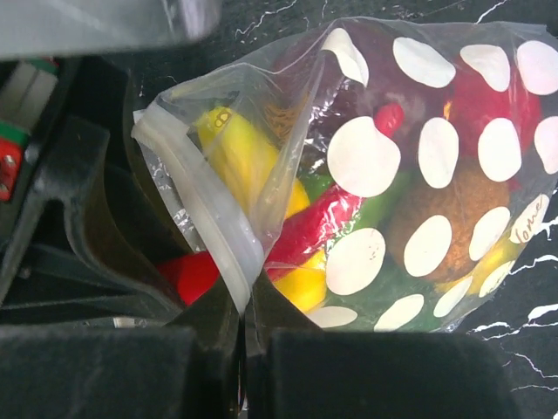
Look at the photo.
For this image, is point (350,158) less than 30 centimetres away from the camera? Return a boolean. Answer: True
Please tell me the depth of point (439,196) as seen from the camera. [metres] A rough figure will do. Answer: Roughly 0.15 metres.
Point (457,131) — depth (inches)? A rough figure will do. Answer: Roughly 6 inches.
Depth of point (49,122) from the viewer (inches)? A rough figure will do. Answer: Roughly 3 inches.
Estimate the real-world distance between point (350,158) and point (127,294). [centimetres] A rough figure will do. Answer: Roughly 10 centimetres.
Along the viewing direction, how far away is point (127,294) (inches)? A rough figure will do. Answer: Roughly 6 inches.
